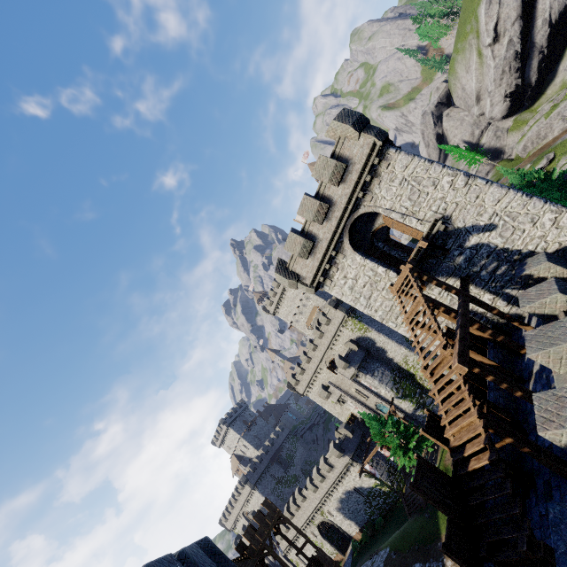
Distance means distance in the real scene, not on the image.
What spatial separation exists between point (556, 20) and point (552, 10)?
197cm

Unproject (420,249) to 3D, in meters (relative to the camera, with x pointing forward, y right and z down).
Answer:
(16.31, 7.88, -1.96)

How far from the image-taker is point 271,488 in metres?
68.2

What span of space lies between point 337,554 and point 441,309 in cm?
6100

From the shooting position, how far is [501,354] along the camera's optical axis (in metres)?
13.9

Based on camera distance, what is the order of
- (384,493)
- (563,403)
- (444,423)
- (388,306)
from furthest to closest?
(384,493) → (388,306) → (444,423) → (563,403)

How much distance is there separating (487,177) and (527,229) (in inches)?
2672

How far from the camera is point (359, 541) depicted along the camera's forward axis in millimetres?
47438

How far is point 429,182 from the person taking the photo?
51.7ft

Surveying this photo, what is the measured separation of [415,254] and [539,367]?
754 cm

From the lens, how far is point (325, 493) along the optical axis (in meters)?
48.5

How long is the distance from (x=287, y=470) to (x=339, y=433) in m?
31.4

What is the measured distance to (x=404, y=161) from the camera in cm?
1609

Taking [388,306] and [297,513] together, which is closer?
[388,306]

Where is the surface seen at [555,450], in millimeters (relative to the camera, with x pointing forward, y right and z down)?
(8781, 8411, 5173)

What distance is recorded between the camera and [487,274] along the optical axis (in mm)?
15430

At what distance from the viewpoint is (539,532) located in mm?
7797

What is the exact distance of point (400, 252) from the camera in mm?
24469

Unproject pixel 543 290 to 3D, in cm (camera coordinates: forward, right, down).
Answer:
(1102, 1010, 26)

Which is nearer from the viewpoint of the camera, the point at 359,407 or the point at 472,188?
the point at 472,188

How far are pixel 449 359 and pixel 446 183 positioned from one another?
9.98 metres

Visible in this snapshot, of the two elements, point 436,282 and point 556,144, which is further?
point 556,144

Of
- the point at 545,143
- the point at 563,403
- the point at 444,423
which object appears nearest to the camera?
the point at 563,403
